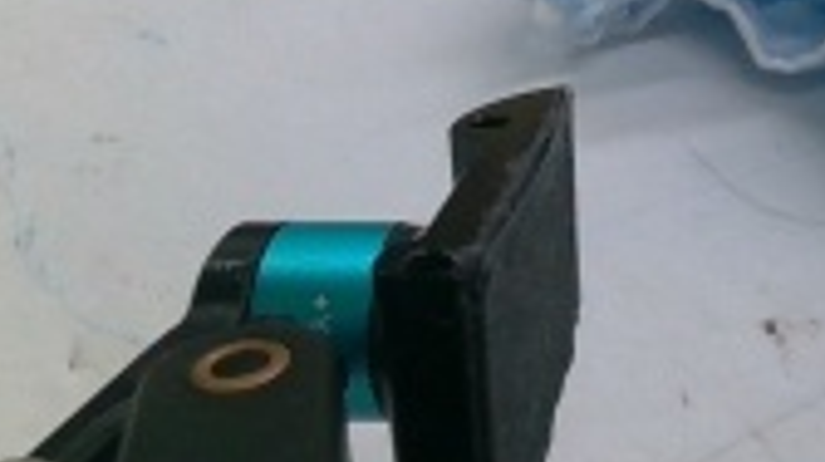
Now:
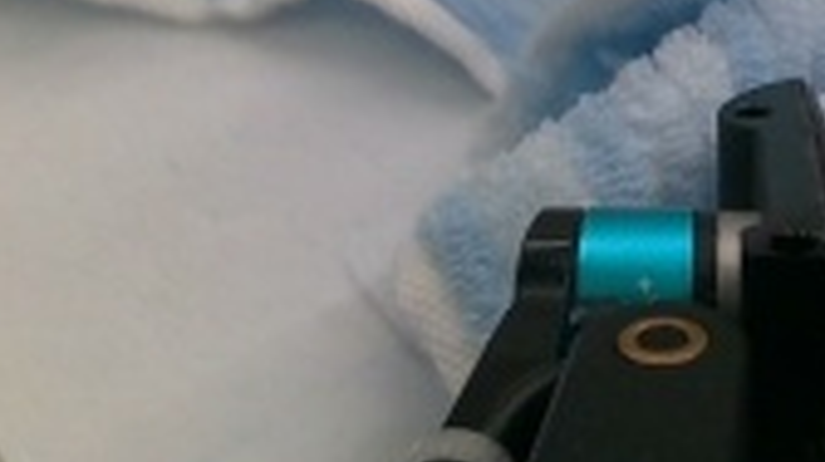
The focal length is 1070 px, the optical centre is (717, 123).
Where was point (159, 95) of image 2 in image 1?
[563, 51]
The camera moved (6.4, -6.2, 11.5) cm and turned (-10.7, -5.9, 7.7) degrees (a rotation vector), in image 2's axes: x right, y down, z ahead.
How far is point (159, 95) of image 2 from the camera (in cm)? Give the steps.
Same point in image 1: (563, 51)
Lens distortion: small
With the camera's turn undone = (563, 51) rotated by (10.7, 5.9, -7.7) degrees = (649, -138)
Parallax in x = 649 - 159 = 490 px
Pixels from centre = 649 - 717 = -68 px
Depth = (focal length · move right - pixels from centre · move ahead) / parallax = (1070 · 6.4 - (-68) · 11.5) / 490 = (6848 - (-782)) / 490 = 7630 / 490 = 15.6 cm
